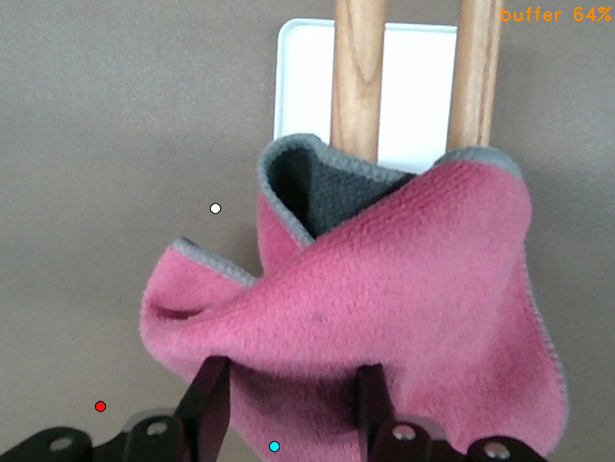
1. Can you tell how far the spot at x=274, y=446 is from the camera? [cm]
16.7 cm.
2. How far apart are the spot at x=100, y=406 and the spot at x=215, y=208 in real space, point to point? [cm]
13.9 cm.
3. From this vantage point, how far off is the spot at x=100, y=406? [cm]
31.4 cm.
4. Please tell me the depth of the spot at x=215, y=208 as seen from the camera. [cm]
29.0 cm.
